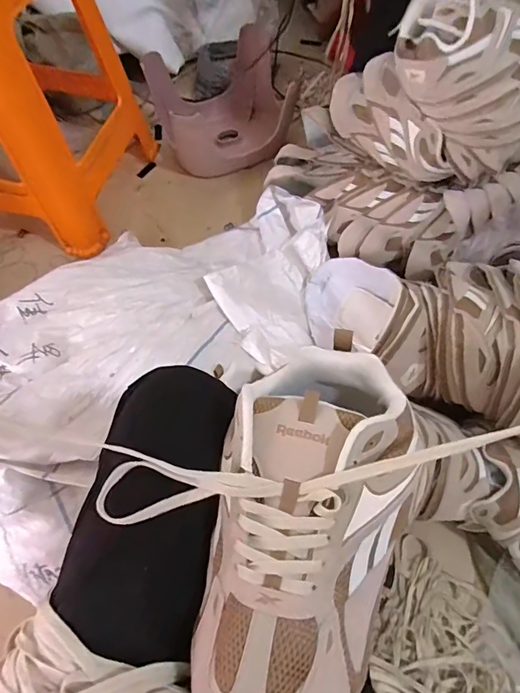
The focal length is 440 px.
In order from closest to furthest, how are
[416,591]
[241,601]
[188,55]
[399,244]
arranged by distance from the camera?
[241,601], [416,591], [399,244], [188,55]

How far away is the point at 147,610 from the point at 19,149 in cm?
76.8

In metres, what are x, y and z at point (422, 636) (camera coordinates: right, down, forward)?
(0.221, 0.395, 0.601)

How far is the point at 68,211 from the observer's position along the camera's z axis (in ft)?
2.940

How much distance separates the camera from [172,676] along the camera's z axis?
30.6 cm

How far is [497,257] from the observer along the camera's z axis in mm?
740

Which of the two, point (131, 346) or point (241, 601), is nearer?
point (241, 601)

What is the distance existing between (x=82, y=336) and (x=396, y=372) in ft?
1.647

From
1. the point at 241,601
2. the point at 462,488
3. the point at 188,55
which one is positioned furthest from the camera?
the point at 188,55

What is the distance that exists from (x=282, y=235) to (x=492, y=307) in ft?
1.462

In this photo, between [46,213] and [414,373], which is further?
[46,213]

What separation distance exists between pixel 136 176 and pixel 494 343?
2.657 feet

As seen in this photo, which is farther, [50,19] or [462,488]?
[50,19]

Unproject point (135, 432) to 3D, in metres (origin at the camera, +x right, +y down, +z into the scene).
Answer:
(-0.109, 0.075, 0.385)

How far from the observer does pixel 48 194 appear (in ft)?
2.762

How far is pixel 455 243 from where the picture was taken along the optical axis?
0.765 m

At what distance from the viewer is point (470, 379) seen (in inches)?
22.84

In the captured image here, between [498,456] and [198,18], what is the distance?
123.9 cm

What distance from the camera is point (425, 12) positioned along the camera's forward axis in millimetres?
581

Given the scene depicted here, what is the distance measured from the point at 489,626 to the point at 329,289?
56.8cm

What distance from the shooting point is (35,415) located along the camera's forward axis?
0.630 metres

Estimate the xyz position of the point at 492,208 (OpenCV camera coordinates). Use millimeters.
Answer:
(381, -227, 723)

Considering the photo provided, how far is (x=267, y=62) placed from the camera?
1.013 meters
